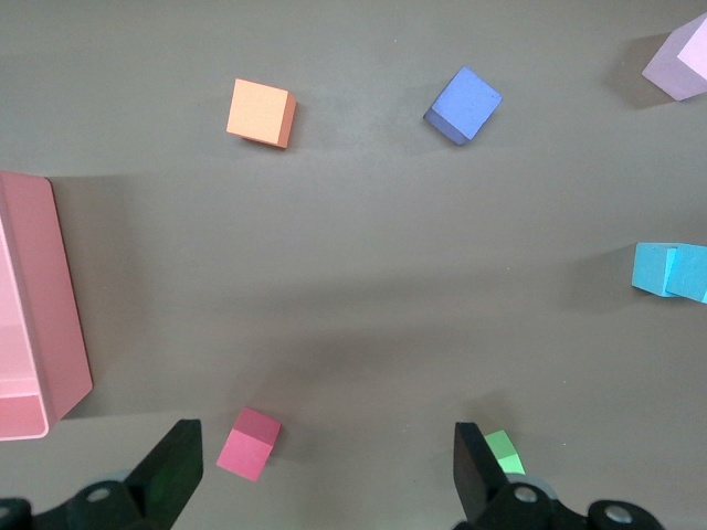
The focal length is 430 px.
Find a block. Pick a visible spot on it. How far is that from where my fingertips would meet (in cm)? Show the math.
Where the fingertips would meet: pixel (330, 431), depth ≈ 16.4 cm
Block: pixel (467, 102), depth ≈ 47.3 cm
Forward = object depth - fingertip depth = 47.3 - 16.4 = 30.9 cm
Right of the fingertips ≈ 13.3 cm
Down from the fingertips ≈ -24.8 cm
Straight-line distance = √(forward² + right² + down²) = √(30.9² + 13.3² + (-24.8)²) = 41.8 cm
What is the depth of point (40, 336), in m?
0.500
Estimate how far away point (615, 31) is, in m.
0.518
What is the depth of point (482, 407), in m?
0.608
